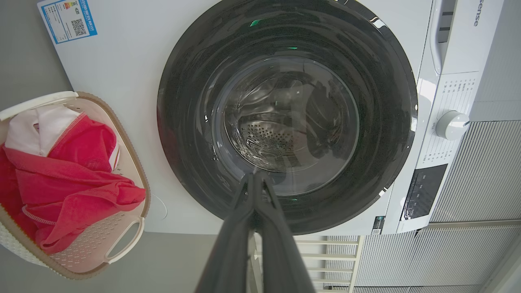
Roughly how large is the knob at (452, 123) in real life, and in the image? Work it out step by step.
True size ≈ 5.2 cm
Opposite edges: (447, 139), (458, 111)
Size in pixels = √((458 - 447)² + (139 - 111)²) = 30 px
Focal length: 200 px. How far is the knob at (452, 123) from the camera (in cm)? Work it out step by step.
Depth = focal length · true size / size in pixels = 200 · 5.2 / 30 = 34.7 cm
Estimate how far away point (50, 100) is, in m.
0.250
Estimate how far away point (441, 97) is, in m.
0.327
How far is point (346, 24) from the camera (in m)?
0.266
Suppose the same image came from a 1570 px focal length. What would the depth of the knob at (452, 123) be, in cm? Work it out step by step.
Depth = focal length · true size / size in pixels = 1570 · 5.2 / 30 = 272.1 cm
